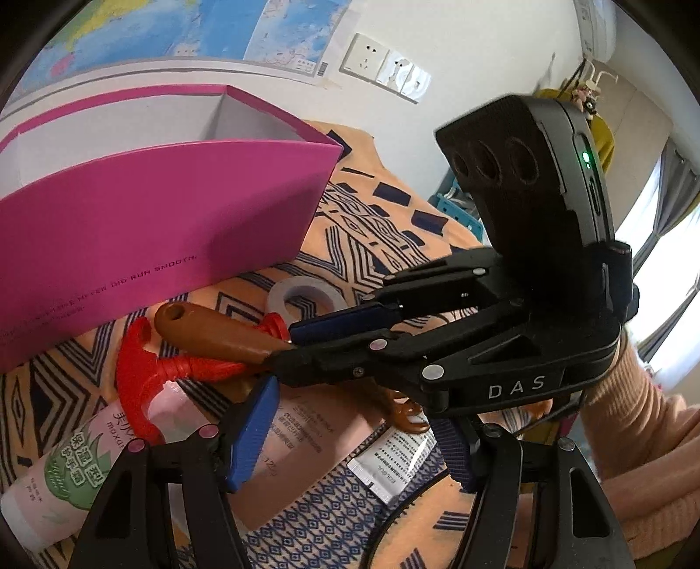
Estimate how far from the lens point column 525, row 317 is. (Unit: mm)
around 88 millimetres
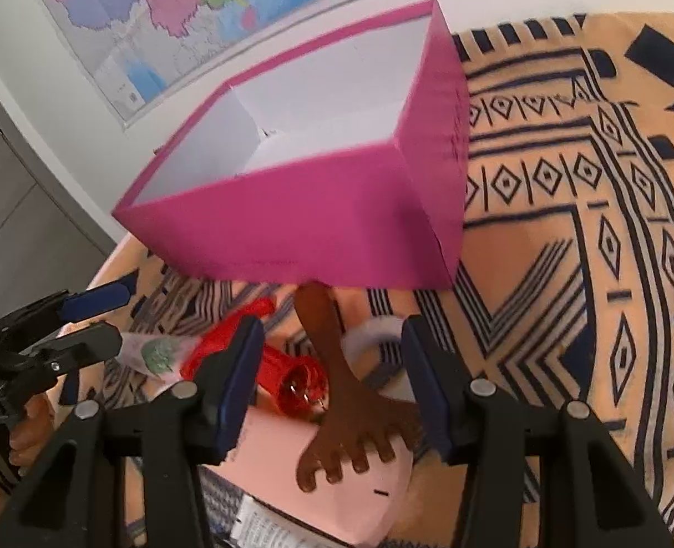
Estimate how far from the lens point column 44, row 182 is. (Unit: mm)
around 978 millimetres
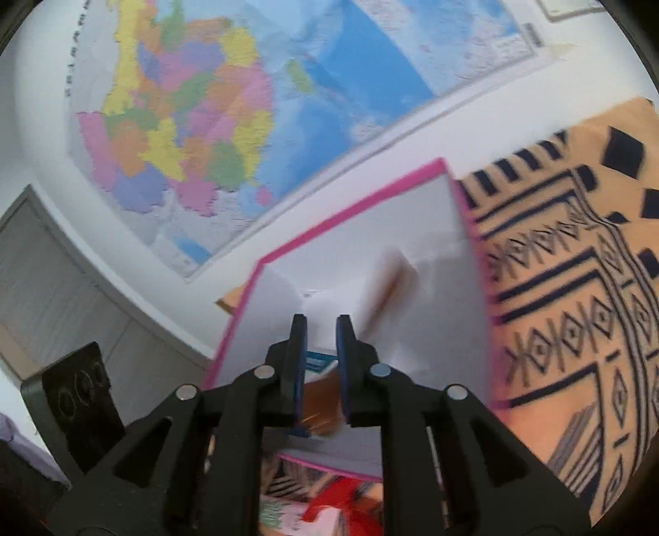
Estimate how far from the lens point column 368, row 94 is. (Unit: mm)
around 217 millimetres
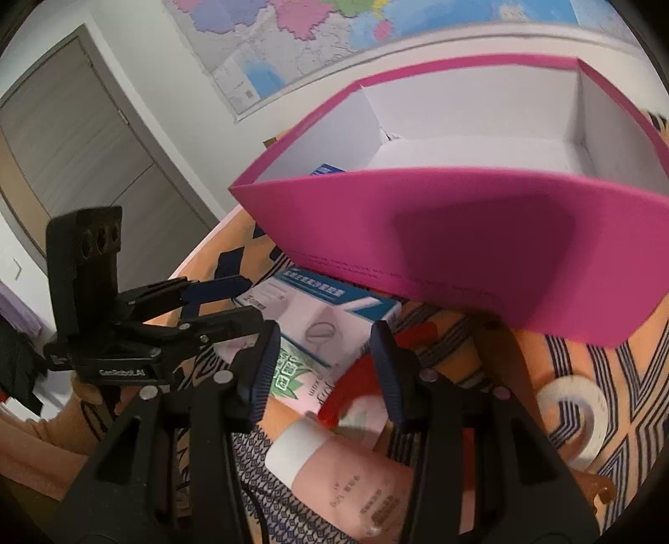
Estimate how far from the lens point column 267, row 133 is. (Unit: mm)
around 588 millimetres
